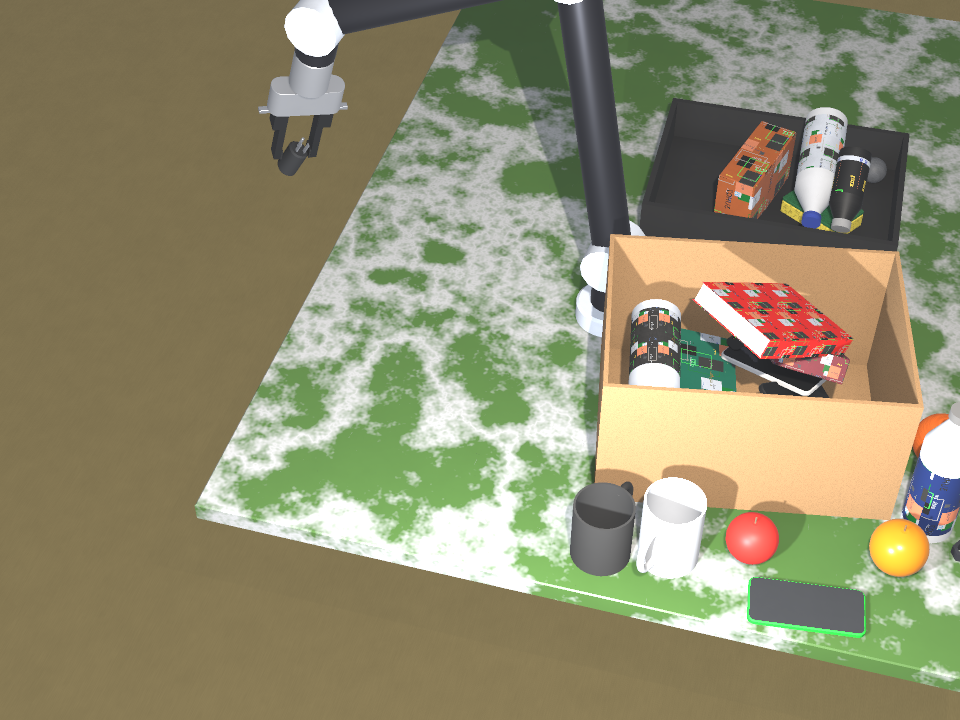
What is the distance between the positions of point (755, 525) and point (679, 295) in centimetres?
39.1

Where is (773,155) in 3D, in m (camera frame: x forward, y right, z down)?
(2.468, 0.475, -0.331)

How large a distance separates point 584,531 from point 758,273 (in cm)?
48.2

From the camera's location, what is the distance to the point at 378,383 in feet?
7.338

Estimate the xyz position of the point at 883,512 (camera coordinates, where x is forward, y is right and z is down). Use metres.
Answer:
(2.046, 0.542, 0.205)

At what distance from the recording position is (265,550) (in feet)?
9.142

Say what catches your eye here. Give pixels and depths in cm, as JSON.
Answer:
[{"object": "box", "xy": [756, 172], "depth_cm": 243.6}, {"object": "phone", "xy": [806, 607], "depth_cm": 194.3}]

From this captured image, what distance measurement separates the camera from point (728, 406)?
1.931 m

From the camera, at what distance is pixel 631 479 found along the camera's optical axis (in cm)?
204.6

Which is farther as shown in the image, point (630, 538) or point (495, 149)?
point (495, 149)

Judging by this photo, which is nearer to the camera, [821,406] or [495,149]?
[821,406]

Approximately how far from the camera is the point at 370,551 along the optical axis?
2034 mm

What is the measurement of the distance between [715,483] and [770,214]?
0.646 m

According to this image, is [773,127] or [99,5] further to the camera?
[99,5]

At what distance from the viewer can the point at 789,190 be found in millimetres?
2558

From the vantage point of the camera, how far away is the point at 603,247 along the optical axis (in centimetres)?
220.6

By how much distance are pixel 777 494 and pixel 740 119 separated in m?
0.821

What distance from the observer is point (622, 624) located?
2.673 m
